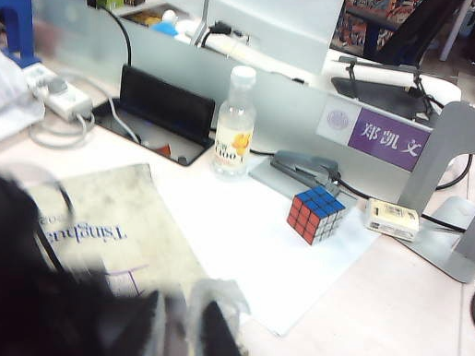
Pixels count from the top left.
Which vertical rule-of-thirds line is the stapler farther from: right or left? -> left
Is the power strip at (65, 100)'s center x pixel coordinate greater than the stapler's? -> no
